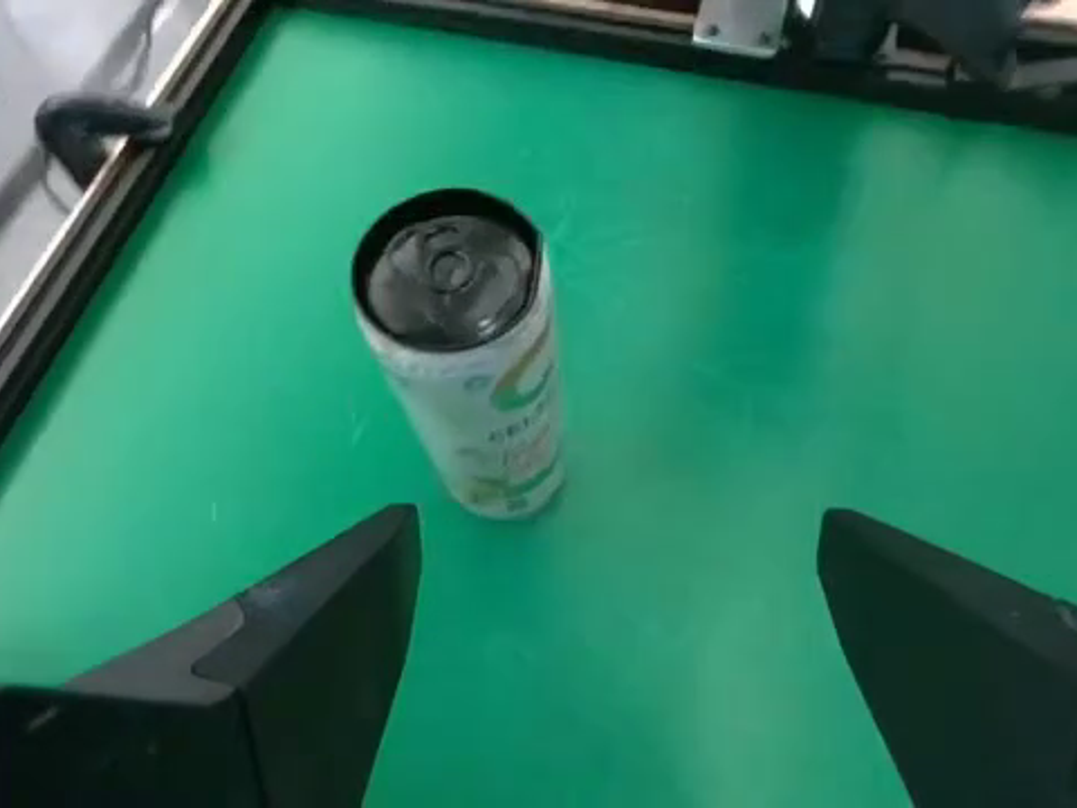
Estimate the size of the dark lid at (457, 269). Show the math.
True size ≈ 5.2 cm
Edges: (353, 269), (537, 269)
Apparent size = 537 - 353 = 184 px
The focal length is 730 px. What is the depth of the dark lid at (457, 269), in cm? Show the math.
Distance = focal length * true size / apparent size = 730 * 5.2 / 184 = 20.6 cm
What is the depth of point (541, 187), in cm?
41.5
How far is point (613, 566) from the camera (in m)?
0.324
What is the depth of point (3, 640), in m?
0.316
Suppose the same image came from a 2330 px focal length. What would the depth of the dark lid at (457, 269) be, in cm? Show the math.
Distance = focal length * true size / apparent size = 2330 * 5.2 / 184 = 65.8 cm
